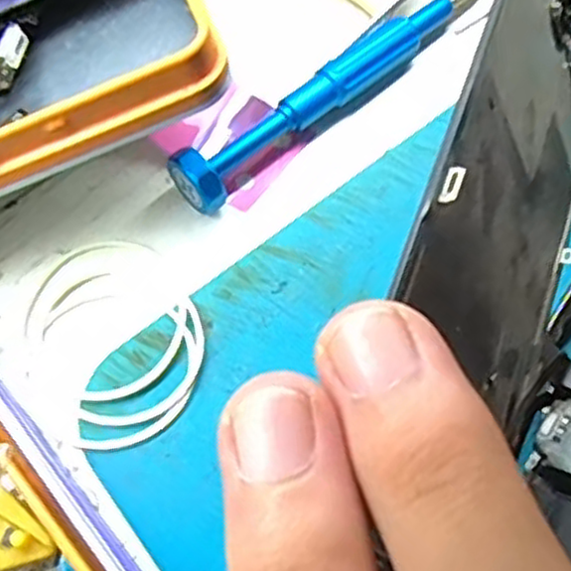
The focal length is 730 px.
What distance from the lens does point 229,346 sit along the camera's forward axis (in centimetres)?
17.2

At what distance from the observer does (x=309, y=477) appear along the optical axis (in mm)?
84

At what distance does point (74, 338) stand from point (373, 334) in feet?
0.338

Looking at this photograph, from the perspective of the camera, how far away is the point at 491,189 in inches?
5.09

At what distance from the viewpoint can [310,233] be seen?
0.600ft

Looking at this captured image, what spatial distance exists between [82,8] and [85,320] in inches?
2.96

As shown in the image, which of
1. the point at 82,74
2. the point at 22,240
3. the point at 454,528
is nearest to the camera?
the point at 454,528

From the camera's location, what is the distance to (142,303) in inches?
6.92

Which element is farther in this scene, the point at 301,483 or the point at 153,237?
the point at 153,237

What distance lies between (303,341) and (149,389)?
0.122ft

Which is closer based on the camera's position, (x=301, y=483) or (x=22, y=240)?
(x=301, y=483)

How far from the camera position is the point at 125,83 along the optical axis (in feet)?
0.462

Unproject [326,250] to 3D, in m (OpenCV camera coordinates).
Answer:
(0.010, -0.009, 0.182)

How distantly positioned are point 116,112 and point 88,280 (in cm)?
5.0

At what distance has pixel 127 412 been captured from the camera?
165 mm

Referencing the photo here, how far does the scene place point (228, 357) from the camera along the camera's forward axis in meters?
0.171

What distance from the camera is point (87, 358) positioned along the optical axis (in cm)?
17.1

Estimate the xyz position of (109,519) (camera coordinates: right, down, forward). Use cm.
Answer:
(-3.8, 5.0, 15.9)

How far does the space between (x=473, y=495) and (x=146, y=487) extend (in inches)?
3.95

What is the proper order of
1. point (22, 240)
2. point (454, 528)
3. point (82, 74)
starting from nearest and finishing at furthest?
point (454, 528) → point (82, 74) → point (22, 240)

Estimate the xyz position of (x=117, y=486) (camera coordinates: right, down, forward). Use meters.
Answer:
(-0.037, 0.044, 0.161)

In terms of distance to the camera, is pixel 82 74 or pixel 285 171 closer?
pixel 82 74
